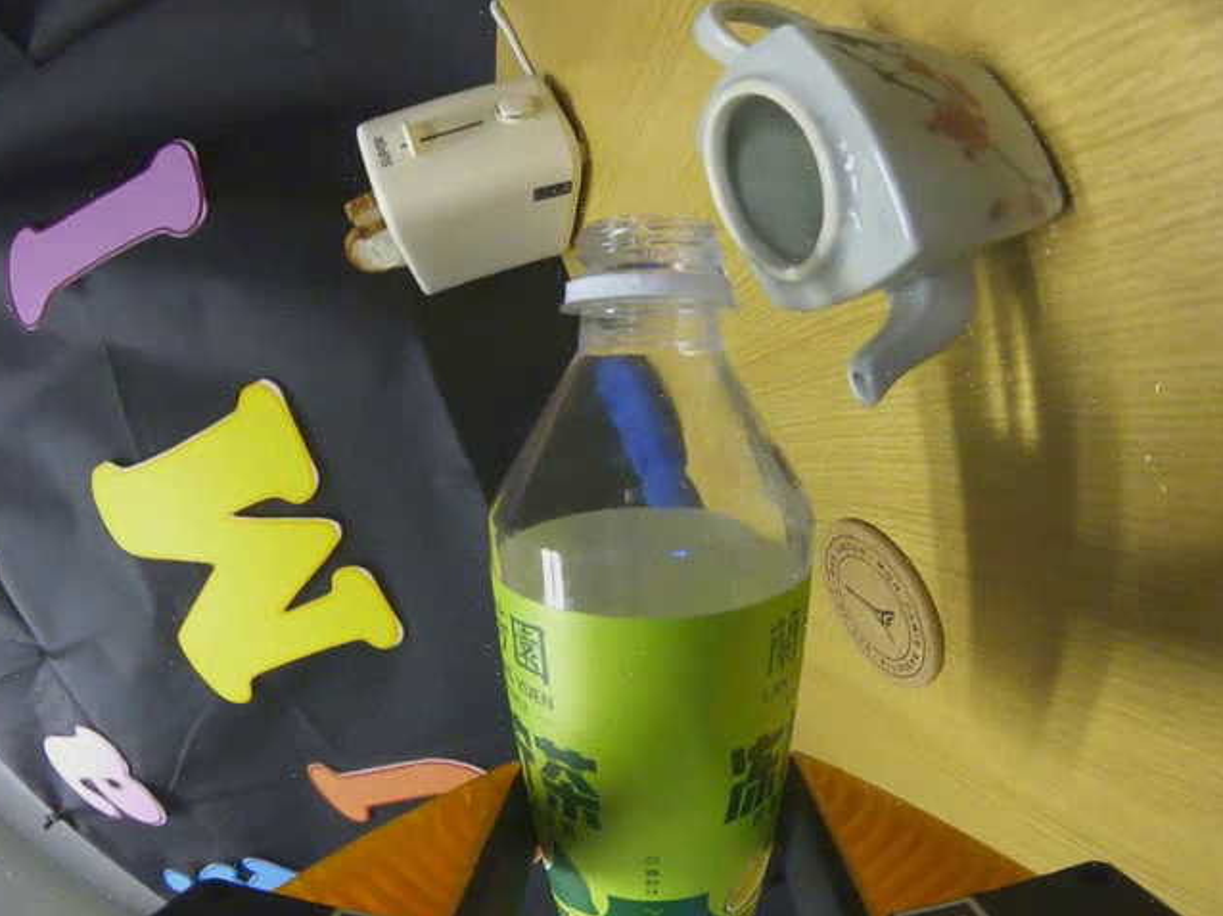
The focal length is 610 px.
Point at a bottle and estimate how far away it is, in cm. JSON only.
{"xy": [652, 510], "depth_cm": 9.1}
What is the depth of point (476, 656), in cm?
60.4
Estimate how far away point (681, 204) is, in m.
0.291
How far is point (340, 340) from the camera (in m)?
0.529
